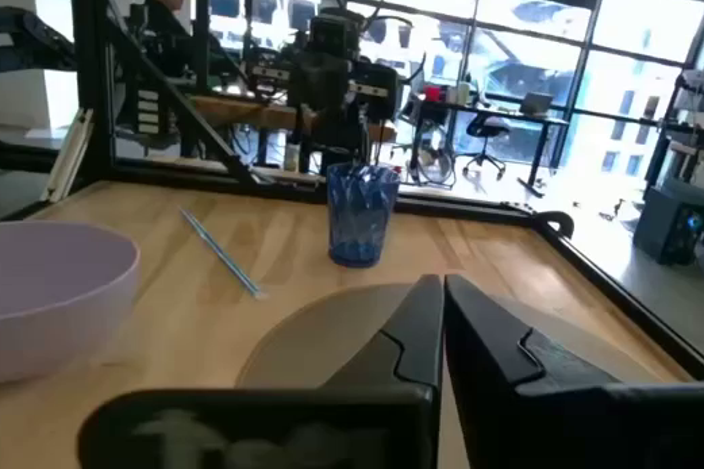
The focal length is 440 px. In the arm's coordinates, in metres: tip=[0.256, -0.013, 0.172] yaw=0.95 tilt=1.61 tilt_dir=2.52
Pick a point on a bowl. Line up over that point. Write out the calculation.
Bowl: pixel (58, 266)
Going straight down, the gripper lands: below the picture
Gap right in the picture ≈ -0.284 m
Gap up in the picture ≈ 0.229 m
Picture right, in the arm's axes = (cos(yaw), sin(yaw)) = (cos(0.95), sin(0.95)) = (0.582, 0.813)
Picture up, in the arm's axes = (-sin(yaw), cos(yaw)) = (-0.813, 0.582)
Move = gap right × picture right + gap up × picture up = -0.284 × (0.582, 0.813) + 0.229 × (-0.813, 0.582) = (-0.351, -0.098) m
Goal = tip + move = (0.256, -0.013) + (-0.351, -0.098) = (-0.095, -0.111) m
Distance to move = √((-0.351)² + (-0.098)²) = 0.364 m
Lined up before moving (within 0.02 m)? 0.364 ≥ 0.02, so no
